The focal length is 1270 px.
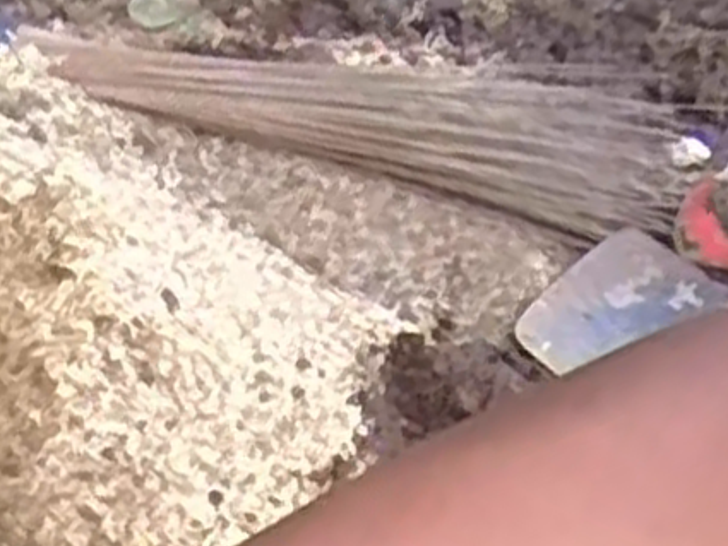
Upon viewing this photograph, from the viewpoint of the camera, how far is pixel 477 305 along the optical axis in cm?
93.1

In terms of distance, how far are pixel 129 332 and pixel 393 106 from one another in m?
0.329

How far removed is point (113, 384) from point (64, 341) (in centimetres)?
3.7

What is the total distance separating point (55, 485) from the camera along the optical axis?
0.609 meters

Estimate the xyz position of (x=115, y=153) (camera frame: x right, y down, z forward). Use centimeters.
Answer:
(-16.7, -8.1, 84.9)

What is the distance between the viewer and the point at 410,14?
1.294m

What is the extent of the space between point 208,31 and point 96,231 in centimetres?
50.6

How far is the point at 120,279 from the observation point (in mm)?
679

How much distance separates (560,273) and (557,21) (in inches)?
16.95

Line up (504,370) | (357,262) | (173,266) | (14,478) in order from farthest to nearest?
1. (357,262)
2. (504,370)
3. (173,266)
4. (14,478)

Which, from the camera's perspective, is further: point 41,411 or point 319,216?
point 319,216

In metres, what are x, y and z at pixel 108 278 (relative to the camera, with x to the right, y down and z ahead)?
(-0.137, 0.003, 0.677)

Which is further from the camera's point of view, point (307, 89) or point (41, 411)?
point (307, 89)

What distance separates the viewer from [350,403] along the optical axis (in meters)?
0.787

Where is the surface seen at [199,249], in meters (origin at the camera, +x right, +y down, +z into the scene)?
(-0.097, -0.014, 0.751)

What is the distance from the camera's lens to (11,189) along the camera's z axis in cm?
70.0

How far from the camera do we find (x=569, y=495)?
0.885 ft

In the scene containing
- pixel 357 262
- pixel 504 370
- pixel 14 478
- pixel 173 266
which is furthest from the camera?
pixel 357 262

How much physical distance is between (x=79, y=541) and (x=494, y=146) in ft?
1.504

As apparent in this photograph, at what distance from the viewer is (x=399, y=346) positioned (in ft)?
2.807

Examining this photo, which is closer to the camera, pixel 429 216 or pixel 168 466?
pixel 168 466

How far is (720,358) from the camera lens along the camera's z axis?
280 mm

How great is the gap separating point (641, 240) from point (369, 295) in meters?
0.229
